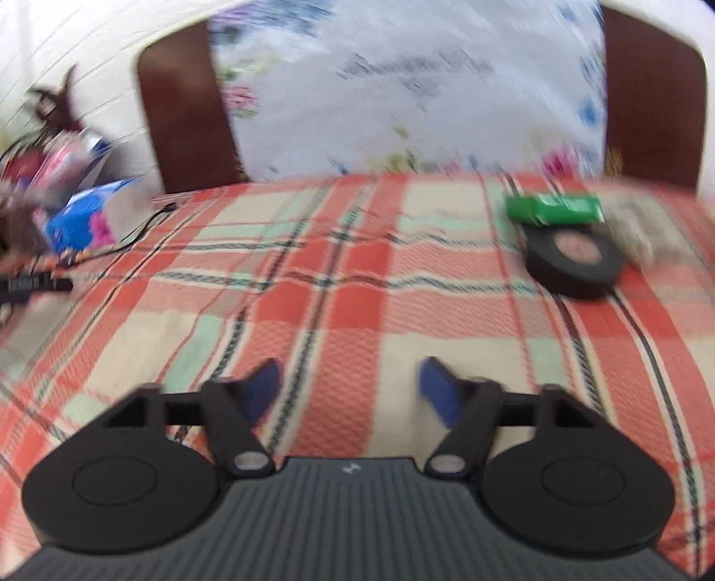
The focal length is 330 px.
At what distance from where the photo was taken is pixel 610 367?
0.418 feet

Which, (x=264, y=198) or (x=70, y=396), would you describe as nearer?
(x=70, y=396)

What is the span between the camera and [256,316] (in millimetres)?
196

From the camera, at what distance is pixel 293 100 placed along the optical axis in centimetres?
34.2

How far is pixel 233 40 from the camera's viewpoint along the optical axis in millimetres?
302

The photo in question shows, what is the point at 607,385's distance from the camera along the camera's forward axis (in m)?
0.121

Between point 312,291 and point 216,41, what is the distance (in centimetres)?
35.0

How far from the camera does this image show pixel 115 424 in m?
0.070

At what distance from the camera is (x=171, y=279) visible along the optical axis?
0.241 meters

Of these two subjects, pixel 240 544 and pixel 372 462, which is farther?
pixel 372 462

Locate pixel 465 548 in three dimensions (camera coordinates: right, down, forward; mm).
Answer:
(19, 41, 39)

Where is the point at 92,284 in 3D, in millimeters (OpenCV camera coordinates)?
(-251, -5, 259)

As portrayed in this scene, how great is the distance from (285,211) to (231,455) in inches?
10.63

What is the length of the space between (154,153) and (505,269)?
1.646ft

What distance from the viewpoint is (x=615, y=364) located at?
0.128 m

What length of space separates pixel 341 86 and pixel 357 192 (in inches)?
5.29

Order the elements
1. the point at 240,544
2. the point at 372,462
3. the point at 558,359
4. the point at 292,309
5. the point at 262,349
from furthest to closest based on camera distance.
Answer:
the point at 292,309, the point at 262,349, the point at 558,359, the point at 372,462, the point at 240,544
